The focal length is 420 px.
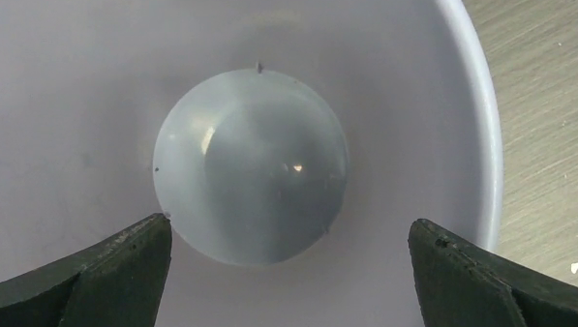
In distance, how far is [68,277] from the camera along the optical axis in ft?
0.284

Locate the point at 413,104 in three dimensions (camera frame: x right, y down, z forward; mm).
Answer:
(50, -23, 166)

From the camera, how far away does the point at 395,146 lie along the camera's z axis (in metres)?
0.183

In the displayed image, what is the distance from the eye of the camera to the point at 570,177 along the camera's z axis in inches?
14.56

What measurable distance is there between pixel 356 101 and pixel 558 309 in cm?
14.4

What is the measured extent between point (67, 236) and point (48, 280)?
138 millimetres

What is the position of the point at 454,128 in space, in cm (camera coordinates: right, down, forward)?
(5.9, -1.3, 14.8)

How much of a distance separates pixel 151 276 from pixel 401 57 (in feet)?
0.391

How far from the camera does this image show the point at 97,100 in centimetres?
20.9

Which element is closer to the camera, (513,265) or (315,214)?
(513,265)

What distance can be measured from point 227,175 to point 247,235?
35 mm

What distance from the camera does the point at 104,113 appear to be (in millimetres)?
213

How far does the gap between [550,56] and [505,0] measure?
0.216 feet

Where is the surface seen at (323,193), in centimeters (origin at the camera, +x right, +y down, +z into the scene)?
(1.9, 1.6, 22.5)

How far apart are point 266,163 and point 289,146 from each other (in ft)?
0.053

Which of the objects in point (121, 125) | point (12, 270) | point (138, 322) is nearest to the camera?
point (138, 322)

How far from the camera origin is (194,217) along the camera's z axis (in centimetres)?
23.6

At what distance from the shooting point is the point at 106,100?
212 millimetres

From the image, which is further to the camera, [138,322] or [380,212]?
[380,212]

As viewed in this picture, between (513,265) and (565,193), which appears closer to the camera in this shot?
(513,265)

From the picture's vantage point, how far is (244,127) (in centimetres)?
22.9

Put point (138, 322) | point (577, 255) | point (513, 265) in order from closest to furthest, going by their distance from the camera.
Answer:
point (513, 265), point (138, 322), point (577, 255)

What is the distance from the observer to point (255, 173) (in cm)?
23.1
